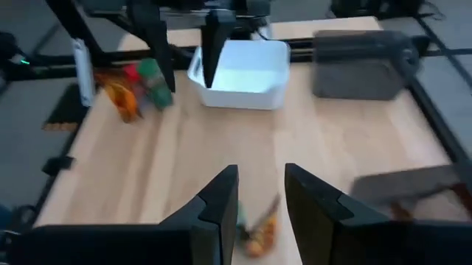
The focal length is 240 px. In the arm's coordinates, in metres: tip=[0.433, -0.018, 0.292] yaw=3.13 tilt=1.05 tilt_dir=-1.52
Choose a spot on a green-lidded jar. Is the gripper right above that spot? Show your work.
Green-lidded jar: at (158, 91)
Spot straight below the gripper: below the image
Gap right in the image ≈ -0.203 m
Gap up in the image ≈ 0.328 m
Image right, in the arm's axes = (cos(yaw), sin(yaw)) = (cos(3.13), sin(3.13)) = (-1.000, 0.012)
Image up, in the arm's axes = (-sin(yaw), cos(yaw)) = (-0.012, -1.000)
Move = gap right × image right + gap up × image up = -0.203 × (-1.000, 0.012) + 0.328 × (-0.012, -1.000) = (0.199, -0.330) m
Target = tip + move = (0.433, -0.018) + (0.199, -0.330) = (0.632, -0.348) m
Distance to move = √(0.199² + (-0.330)²) = 0.385 m
Lined up (within 0.02 m)? 0.385 ≥ 0.02, so no
